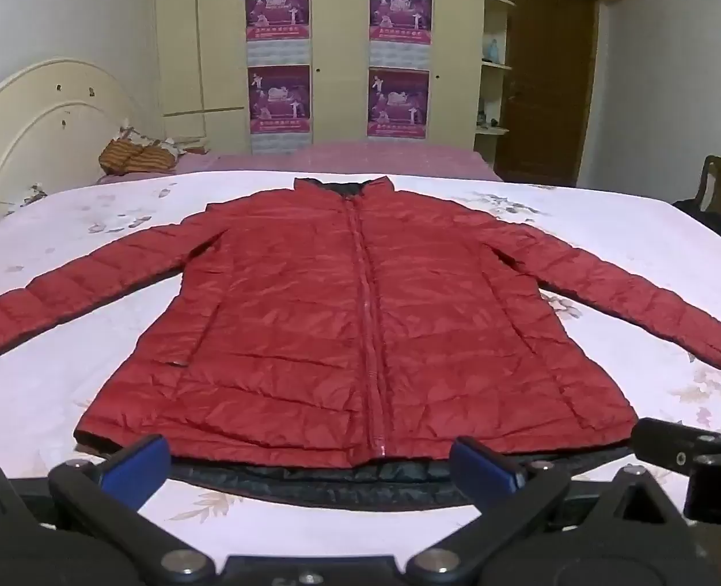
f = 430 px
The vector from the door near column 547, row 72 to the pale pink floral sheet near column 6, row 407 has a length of 11.6 feet.
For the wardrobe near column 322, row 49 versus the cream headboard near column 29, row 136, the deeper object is the wardrobe.
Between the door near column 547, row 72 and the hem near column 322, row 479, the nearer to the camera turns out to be the hem.
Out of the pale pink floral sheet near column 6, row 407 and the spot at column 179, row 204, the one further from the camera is the spot at column 179, row 204.
